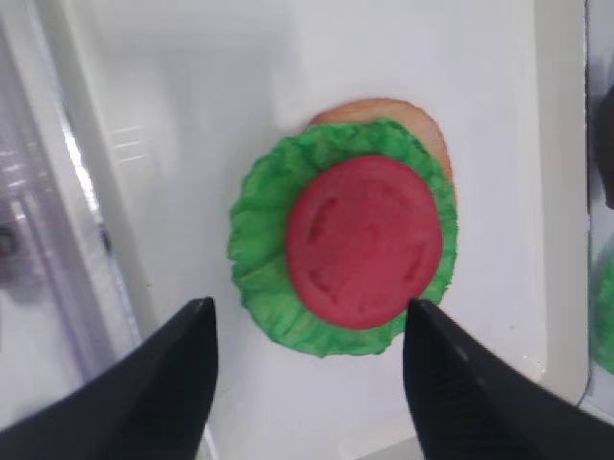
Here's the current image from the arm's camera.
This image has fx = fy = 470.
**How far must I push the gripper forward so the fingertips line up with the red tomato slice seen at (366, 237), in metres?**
~0.083 m

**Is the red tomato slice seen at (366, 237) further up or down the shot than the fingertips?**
up

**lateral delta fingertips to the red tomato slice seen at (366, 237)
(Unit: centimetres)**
right: 2.5 cm

